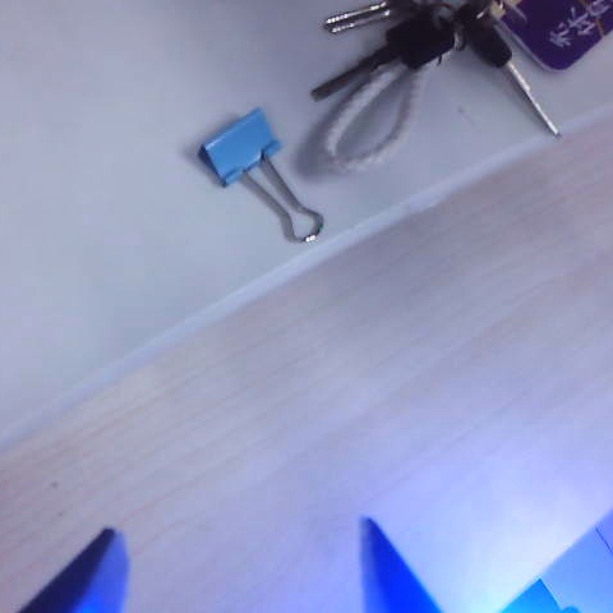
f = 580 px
Q1. Is the blue clip seen at (245, 146) within 0.02 m of the gripper's line of approach?
A1. No.

Q2. I need the approach-axis distance from the fingertips to the blue clip seen at (245, 146). I need it in metres. No need to be exact.
A2. 0.14

